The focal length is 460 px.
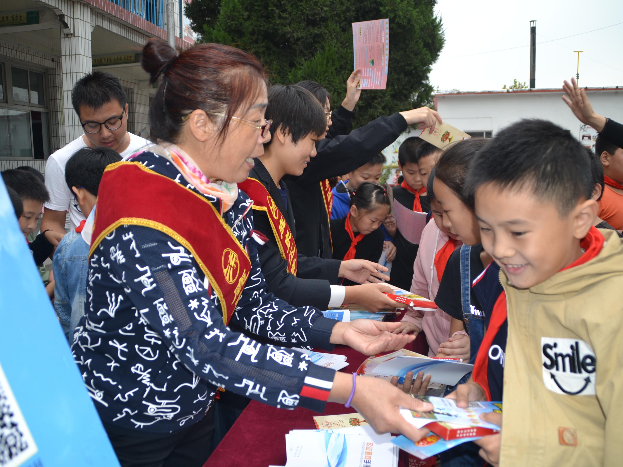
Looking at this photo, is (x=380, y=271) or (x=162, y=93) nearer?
(x=162, y=93)

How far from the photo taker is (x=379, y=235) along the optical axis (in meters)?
3.58

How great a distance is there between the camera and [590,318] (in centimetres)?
100

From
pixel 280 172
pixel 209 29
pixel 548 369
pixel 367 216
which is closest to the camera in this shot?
pixel 548 369

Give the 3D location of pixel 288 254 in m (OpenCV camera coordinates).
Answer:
(-0.10, 0.09, 2.06)

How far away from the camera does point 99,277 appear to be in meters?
1.16

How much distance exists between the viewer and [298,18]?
8047 mm

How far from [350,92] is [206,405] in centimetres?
297

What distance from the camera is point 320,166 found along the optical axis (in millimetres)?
2578

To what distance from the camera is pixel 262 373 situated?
3.54 ft

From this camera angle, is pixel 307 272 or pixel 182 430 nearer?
pixel 182 430

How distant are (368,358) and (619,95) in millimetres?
18946

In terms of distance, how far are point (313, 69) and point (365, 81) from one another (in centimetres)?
423

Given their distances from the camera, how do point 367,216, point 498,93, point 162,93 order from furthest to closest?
point 498,93 → point 367,216 → point 162,93

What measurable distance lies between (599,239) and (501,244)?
24cm

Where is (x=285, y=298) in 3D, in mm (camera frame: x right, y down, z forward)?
(-112, 282, 2002)

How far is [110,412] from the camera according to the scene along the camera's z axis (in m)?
1.21

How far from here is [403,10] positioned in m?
8.17

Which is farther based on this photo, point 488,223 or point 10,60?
point 10,60

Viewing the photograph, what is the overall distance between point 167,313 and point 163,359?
214 millimetres

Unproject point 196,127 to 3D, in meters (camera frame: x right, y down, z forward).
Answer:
(-0.31, -0.29, 1.26)

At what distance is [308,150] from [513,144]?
45.5 inches

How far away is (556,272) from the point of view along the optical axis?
3.74 ft
